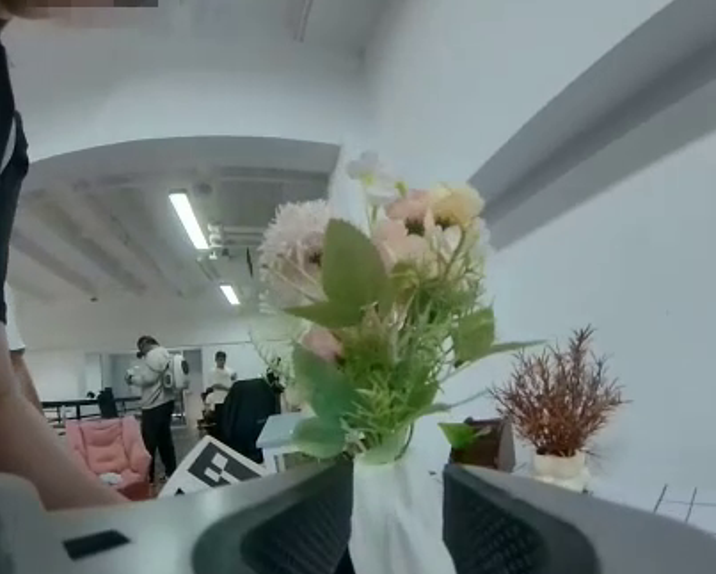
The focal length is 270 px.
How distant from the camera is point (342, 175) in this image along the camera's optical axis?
124.8 centimetres

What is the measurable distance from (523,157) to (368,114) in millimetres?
1144

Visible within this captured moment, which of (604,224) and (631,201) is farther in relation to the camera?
(604,224)

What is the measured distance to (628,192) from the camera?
37.2 centimetres

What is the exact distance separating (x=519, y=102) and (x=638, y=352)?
0.576 meters

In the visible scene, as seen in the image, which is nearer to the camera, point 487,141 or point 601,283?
point 601,283

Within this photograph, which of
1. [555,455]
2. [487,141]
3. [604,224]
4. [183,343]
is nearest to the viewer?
[555,455]

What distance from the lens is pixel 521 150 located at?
534 millimetres

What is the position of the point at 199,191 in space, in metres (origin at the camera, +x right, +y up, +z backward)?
(-1.682, 1.046, -2.686)

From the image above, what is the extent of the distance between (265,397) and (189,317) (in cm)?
434.3

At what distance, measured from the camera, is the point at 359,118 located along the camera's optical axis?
55.79 inches

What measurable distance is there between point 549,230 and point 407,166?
592 millimetres

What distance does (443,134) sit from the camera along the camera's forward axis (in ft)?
2.478

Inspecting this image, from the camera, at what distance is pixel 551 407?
317 millimetres

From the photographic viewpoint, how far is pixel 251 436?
2.177 metres

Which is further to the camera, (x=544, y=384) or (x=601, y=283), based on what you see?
(x=601, y=283)

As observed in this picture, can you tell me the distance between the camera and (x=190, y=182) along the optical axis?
255.7 centimetres

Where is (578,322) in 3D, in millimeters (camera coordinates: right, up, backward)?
(492, -65, -478)

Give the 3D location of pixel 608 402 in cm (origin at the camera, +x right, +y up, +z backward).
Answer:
(40.7, -17.7, -29.6)

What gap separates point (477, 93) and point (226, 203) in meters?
3.155

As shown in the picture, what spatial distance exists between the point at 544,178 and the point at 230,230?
322.0 cm

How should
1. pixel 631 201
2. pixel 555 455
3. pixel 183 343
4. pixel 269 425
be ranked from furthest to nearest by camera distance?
pixel 183 343 → pixel 269 425 → pixel 631 201 → pixel 555 455

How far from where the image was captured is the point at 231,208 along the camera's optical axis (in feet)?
10.557
